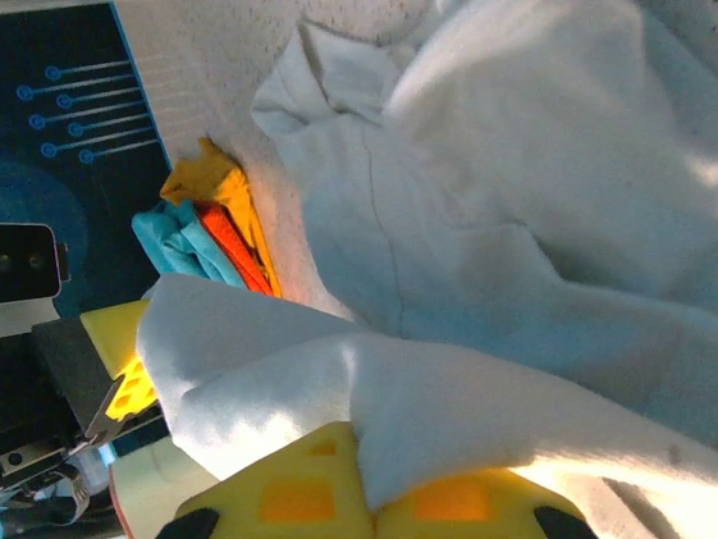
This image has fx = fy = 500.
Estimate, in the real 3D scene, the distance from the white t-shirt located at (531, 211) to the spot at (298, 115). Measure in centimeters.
It's about 17.6 cm.

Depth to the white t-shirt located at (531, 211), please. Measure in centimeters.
It's about 16.6 cm away.

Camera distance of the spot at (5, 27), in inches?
Its depth is about 24.5 in.

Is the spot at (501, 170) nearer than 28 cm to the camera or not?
yes

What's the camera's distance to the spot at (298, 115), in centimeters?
Close to 29.8 cm.

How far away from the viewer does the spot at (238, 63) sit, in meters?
0.353 m.

